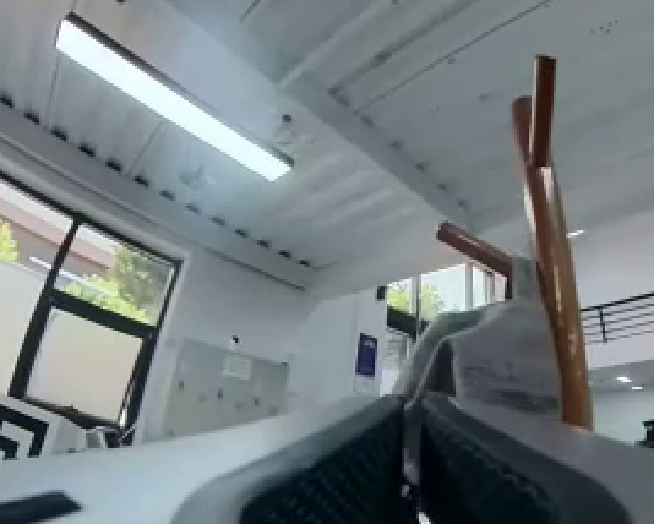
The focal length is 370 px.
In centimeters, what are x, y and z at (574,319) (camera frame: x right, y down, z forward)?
(17.1, 4.6, 22.4)

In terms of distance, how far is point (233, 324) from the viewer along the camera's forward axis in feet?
11.466

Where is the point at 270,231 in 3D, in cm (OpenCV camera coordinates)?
(-50.7, -26.9, 336.2)

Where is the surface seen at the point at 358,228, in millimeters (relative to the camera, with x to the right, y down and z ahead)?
(255, -269, 3023)

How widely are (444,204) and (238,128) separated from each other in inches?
52.24

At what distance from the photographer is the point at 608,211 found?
1.799 metres

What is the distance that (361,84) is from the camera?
1.676m

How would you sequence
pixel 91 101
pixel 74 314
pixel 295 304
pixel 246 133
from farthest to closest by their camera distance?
1. pixel 295 304
2. pixel 74 314
3. pixel 91 101
4. pixel 246 133

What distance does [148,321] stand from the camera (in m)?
3.241

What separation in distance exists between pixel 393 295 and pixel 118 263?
3.167 meters

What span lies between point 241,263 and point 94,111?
180.5 centimetres

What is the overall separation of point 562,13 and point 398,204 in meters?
1.675

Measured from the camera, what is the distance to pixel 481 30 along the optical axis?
126.1 cm

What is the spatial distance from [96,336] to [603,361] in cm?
753.1

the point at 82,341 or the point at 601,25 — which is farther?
the point at 82,341

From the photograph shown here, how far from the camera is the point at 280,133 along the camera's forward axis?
213.5 centimetres

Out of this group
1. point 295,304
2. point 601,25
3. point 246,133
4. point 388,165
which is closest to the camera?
point 601,25

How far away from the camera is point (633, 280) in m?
5.214

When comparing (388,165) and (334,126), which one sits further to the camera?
(388,165)

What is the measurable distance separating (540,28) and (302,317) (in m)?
3.340

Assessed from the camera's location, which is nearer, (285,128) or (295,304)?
(285,128)

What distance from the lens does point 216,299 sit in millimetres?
3436

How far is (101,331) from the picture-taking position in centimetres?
300.6
